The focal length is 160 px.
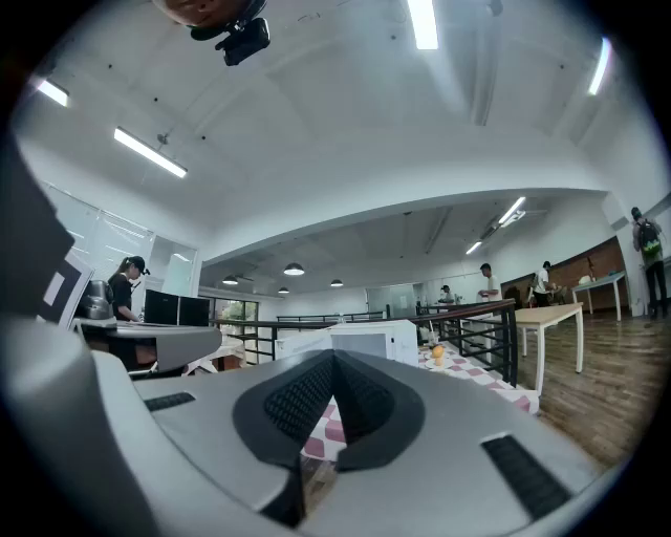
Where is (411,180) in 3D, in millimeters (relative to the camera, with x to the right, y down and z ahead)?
(837, -955, 1508)

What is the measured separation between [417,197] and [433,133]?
100.5cm

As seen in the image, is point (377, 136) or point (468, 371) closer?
point (468, 371)

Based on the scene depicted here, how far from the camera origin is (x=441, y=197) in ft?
4.548

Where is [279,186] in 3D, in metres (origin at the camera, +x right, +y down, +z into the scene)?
(-0.820, -1.215, 2.123)

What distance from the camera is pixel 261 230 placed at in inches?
84.17

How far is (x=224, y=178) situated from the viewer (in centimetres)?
194.0

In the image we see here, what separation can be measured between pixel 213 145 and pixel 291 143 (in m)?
1.056

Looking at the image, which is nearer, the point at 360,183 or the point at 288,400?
the point at 288,400

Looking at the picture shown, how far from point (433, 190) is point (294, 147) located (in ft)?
5.746

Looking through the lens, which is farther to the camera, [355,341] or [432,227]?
[432,227]

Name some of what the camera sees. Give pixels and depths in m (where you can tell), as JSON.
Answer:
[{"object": "checked table", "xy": [477, 370]}, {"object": "white microwave", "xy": [367, 341], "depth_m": 0.943}]

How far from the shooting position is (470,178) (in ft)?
4.163

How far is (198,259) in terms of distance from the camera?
8.335 feet

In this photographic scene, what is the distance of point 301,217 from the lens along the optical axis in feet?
6.285

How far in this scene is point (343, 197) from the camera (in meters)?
1.763

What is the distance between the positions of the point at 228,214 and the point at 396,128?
2993mm

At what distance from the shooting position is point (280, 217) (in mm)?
2049
